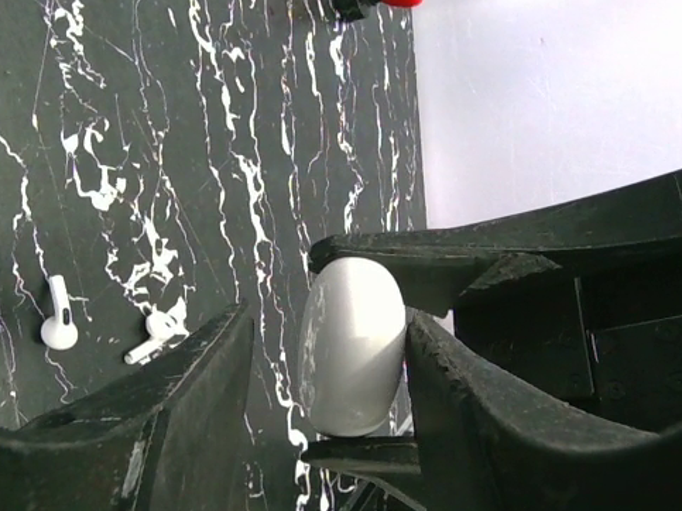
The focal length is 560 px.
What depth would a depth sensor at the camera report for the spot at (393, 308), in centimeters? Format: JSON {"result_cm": 13.8}
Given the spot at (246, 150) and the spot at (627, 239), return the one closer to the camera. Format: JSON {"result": "spot at (627, 239)"}
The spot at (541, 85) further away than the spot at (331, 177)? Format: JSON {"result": true}
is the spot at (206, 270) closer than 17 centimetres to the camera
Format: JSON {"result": false}
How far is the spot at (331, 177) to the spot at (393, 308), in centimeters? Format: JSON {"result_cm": 37.1}
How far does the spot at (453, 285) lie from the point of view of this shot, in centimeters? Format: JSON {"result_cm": 18.5}
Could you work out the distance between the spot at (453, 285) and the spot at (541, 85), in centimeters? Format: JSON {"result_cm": 59.6}
